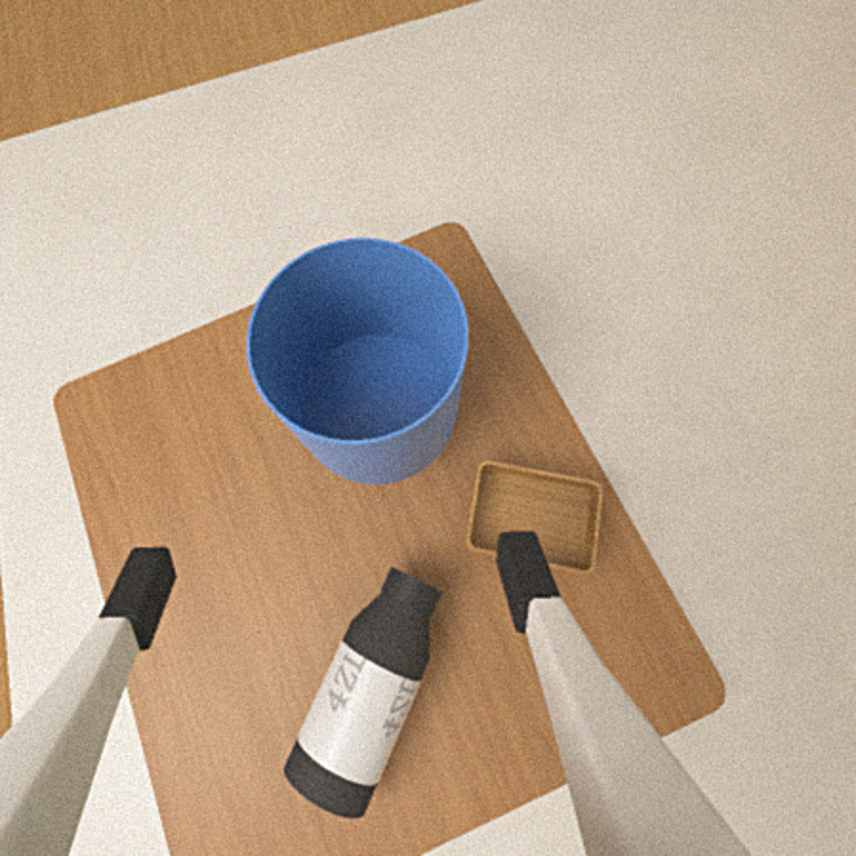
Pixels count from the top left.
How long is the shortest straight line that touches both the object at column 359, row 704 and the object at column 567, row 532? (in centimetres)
2.7
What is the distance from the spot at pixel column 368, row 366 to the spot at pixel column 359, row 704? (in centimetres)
18.8
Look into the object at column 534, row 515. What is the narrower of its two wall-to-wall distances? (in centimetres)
4.6
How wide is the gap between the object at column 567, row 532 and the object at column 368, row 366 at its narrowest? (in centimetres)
2.3
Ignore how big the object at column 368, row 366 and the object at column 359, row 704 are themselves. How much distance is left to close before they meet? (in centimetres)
4.7
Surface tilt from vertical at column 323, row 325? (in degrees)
0
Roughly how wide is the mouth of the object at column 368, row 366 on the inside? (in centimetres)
9.5
